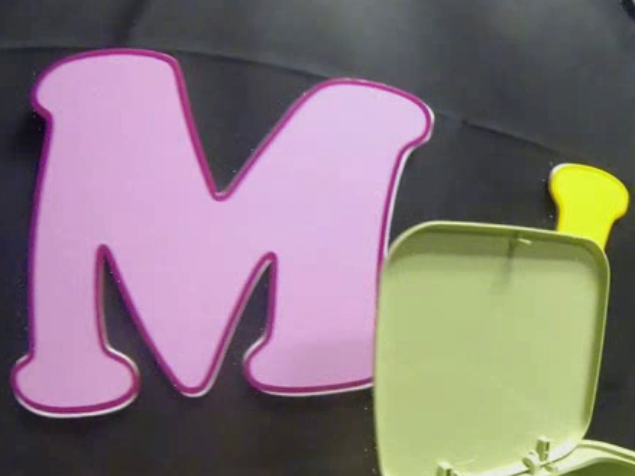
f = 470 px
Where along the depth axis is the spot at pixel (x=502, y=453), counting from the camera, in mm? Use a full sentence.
The spot at pixel (x=502, y=453) sits 267 mm from the camera.

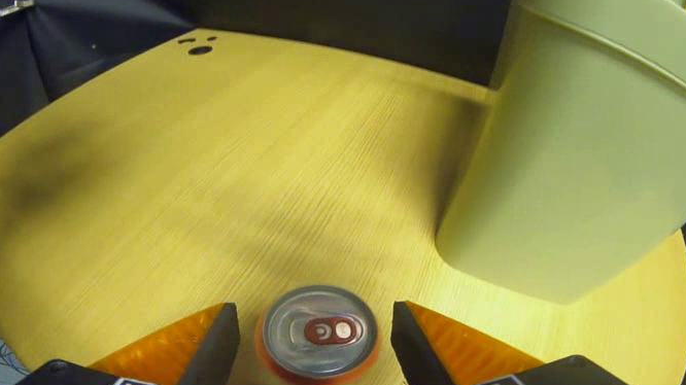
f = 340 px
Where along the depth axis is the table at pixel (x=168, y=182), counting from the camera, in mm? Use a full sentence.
The table at pixel (x=168, y=182) sits 318 mm from the camera.

